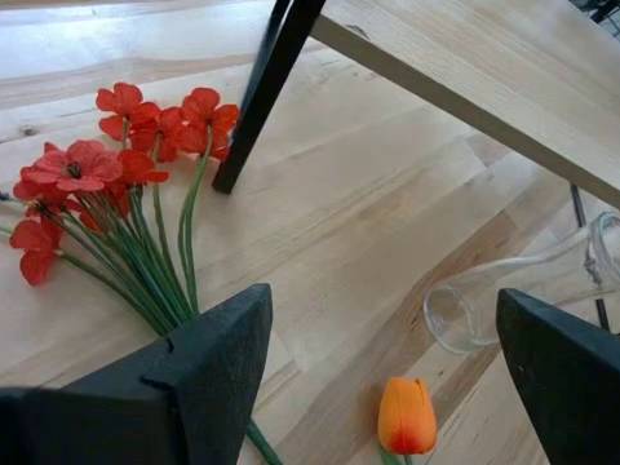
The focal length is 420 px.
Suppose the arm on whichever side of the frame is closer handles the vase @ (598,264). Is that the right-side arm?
Yes.

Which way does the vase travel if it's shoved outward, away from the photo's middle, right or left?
Right.

